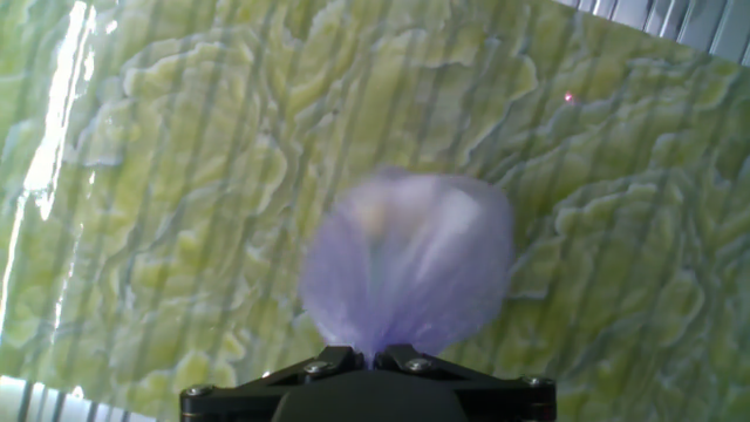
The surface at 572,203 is zero centimetres above the table.
